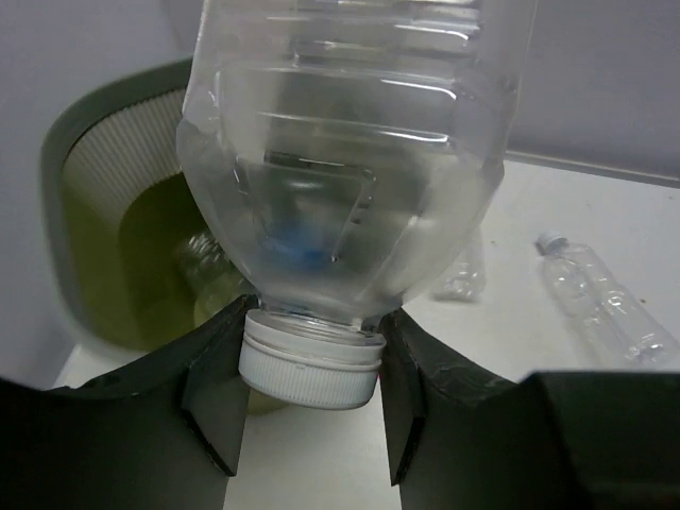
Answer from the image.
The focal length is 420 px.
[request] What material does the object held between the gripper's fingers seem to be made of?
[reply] Clear plastic
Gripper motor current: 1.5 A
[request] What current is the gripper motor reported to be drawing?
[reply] 1.5 A
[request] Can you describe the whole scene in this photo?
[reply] A black two-fingered gripper holds a large clear bottle upside down by its neck, with the white cap pointing down. Behind it to the left is a rounded container with a grey rim and a greenish interior, with clear items inside. Another clear bottle lies on the white surface to the right.
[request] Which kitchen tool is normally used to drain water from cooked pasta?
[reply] A colander
[request] quick q: the spot at pixel column 79, row 125 under 50 centimeters from the cam? (yes/no)
[reply] yes
